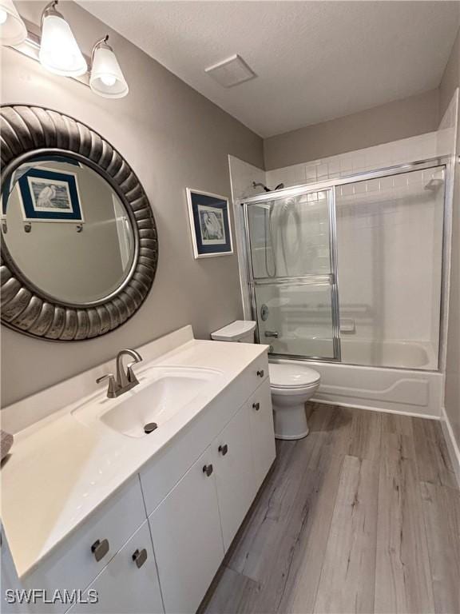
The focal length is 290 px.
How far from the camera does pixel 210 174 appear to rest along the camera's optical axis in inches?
83.7

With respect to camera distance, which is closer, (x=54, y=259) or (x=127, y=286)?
(x=54, y=259)

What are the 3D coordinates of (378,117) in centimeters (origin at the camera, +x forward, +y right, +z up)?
(247, 125, 159)

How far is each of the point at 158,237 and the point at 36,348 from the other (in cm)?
83

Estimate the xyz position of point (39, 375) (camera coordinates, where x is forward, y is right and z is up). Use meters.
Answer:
(1.08, -0.70, -0.25)

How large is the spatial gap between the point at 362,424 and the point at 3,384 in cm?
217

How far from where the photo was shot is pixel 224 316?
2.28m

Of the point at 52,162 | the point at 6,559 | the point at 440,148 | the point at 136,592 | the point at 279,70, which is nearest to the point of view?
the point at 6,559

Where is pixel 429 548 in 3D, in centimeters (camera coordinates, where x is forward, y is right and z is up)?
(127, 86, -104)

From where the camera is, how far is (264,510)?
1.53m

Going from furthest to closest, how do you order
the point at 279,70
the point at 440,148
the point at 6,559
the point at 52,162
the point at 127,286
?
1. the point at 440,148
2. the point at 279,70
3. the point at 127,286
4. the point at 52,162
5. the point at 6,559

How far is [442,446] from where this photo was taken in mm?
1853

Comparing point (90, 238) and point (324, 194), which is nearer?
point (90, 238)

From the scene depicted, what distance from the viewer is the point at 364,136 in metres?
2.54

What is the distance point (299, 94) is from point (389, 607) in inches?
113

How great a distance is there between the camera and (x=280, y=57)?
67.7 inches

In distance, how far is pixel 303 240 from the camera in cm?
269

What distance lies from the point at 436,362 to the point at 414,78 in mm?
2026

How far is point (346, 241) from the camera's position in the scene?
2.84m

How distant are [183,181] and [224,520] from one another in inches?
70.5

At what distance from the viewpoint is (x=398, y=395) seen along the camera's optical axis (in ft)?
7.27

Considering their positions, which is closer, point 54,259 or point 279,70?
point 54,259

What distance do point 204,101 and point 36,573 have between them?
8.07 feet
